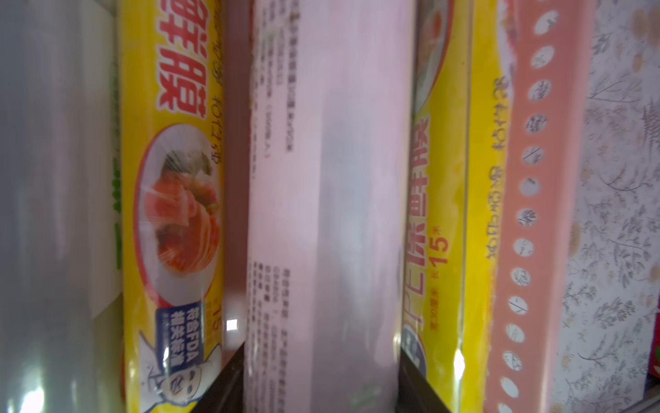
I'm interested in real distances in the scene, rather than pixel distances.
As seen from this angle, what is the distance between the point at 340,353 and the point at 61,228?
0.333 feet

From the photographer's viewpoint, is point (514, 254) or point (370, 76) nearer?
point (370, 76)

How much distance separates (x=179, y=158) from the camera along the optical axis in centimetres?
9.1

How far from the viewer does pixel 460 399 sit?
0.112 metres

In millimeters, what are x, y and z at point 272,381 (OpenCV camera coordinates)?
(-14, 45, 66)

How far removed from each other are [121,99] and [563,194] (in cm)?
19.3

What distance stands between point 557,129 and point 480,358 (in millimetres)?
109

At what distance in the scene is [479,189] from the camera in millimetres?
102

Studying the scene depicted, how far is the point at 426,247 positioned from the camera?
4.44 inches

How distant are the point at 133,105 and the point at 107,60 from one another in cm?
1.6

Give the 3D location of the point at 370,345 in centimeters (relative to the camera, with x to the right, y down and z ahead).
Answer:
(1.4, 3.6, 6.8)

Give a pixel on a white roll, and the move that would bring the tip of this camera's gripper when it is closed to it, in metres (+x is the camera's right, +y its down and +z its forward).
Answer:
(321, 214), offset (0.000, -0.050, -0.032)

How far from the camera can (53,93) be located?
0.244 ft

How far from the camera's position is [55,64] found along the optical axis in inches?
2.91

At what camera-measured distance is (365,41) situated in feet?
0.204

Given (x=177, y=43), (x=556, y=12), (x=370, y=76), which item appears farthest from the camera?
(x=556, y=12)

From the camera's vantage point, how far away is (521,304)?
0.122 meters

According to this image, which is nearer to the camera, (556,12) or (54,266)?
(54,266)
